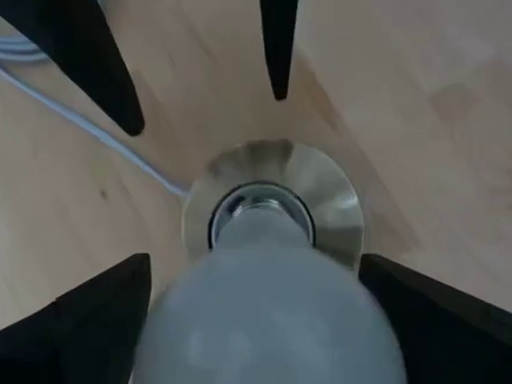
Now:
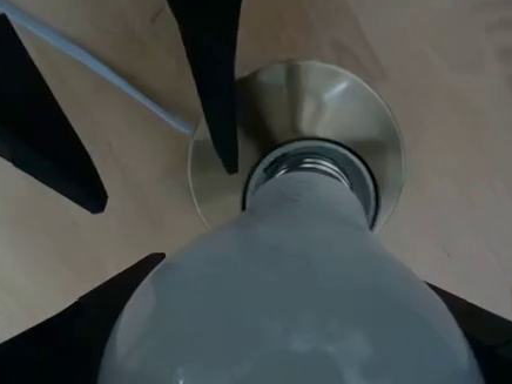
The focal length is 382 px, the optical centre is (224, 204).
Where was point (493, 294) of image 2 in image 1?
out of view
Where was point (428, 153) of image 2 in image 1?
hidden
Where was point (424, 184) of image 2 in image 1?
hidden
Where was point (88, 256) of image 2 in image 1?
hidden
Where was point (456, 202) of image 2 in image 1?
hidden
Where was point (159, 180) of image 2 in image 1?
hidden
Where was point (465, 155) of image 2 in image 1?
hidden
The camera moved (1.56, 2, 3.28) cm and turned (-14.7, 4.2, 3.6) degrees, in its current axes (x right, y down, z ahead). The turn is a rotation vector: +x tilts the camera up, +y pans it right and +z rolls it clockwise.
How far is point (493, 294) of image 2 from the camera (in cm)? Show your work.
Match in image 1: out of view, so can't triangulate
Depth by eye ≈ 18.5 cm
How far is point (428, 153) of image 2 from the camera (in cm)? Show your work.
Match in image 1: hidden, so can't triangulate
Depth by eye ≈ 17.3 cm
